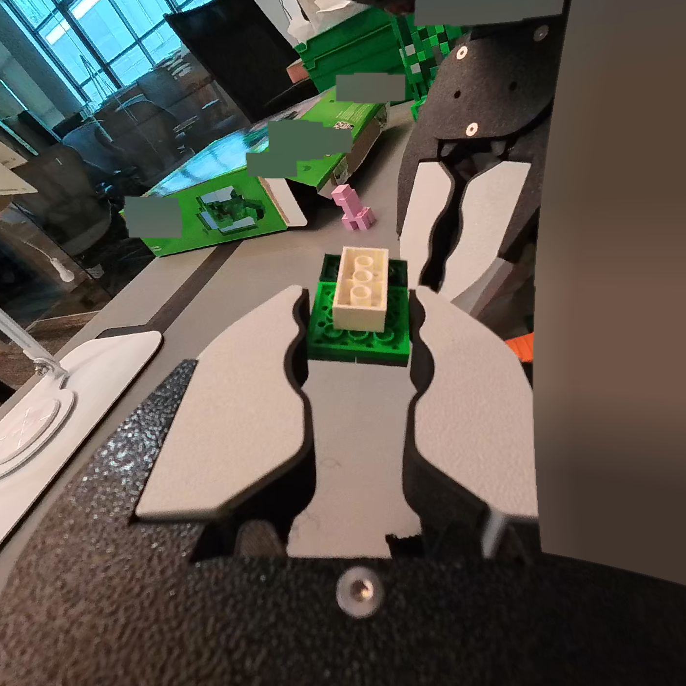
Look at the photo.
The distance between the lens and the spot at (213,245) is 19.9 inches.
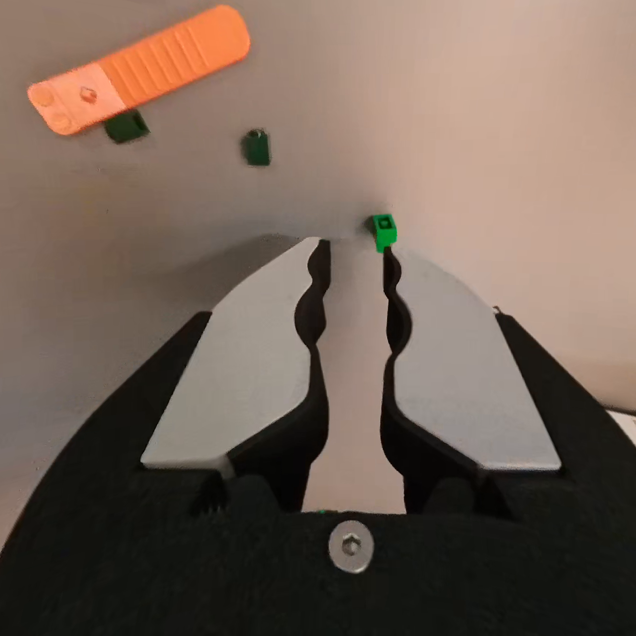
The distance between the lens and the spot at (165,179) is 6.0 inches.
